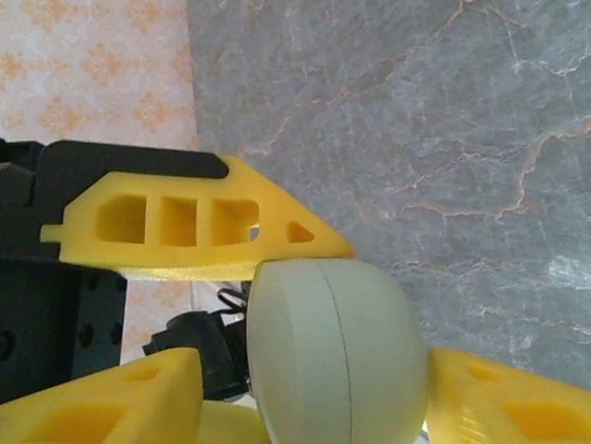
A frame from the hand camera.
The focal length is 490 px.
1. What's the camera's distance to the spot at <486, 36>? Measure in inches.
10.3 in
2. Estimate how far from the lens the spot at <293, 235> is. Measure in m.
0.110 m
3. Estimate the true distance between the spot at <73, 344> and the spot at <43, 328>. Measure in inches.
0.4 in
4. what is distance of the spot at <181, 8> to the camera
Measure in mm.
699 mm
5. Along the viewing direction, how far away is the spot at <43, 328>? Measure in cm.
12.4 cm
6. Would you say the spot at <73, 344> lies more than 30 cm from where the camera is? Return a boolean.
False
